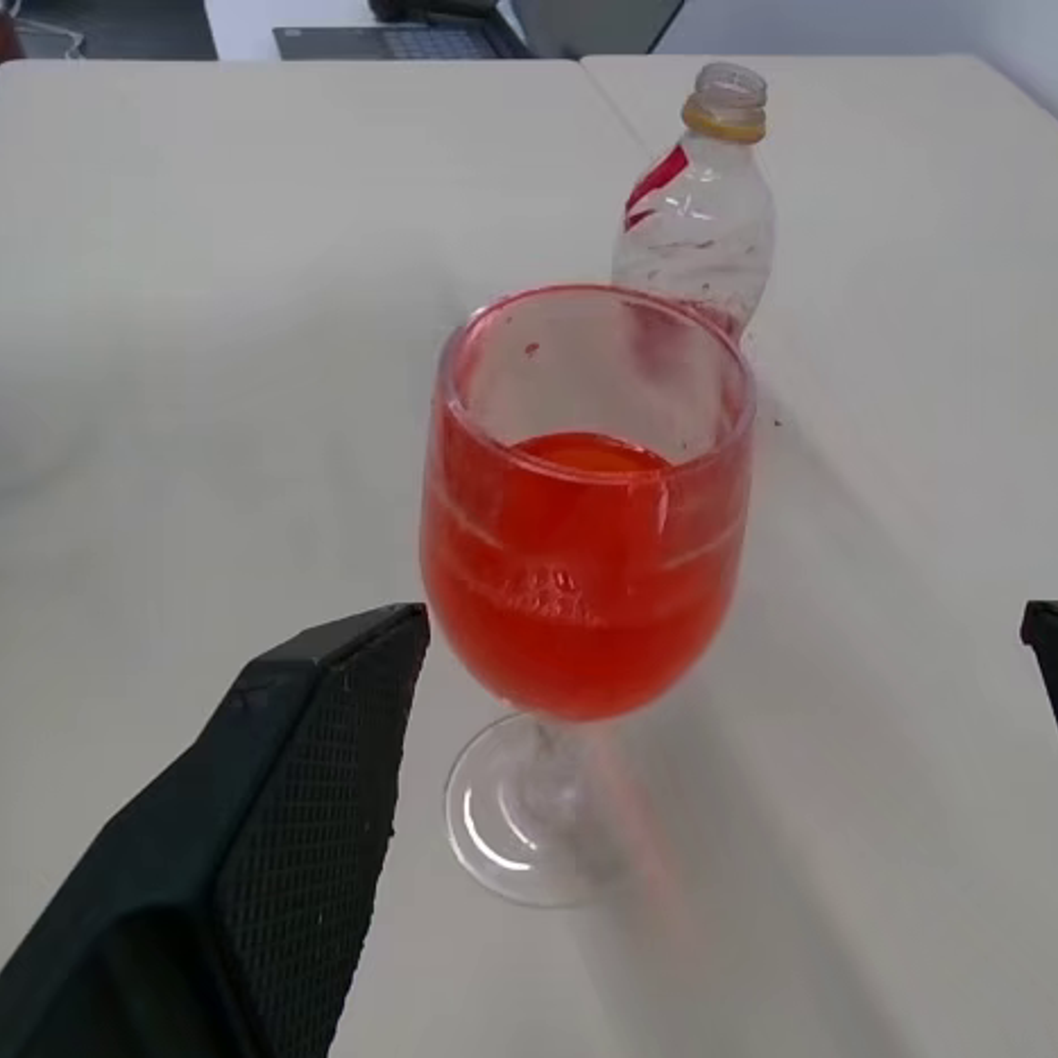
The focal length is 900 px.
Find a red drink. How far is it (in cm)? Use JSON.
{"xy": [576, 581], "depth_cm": 16.7}
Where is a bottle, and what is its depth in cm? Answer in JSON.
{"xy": [701, 218], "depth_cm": 33.0}
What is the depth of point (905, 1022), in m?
0.25
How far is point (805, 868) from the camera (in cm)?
28.1
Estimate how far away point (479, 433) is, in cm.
16.3
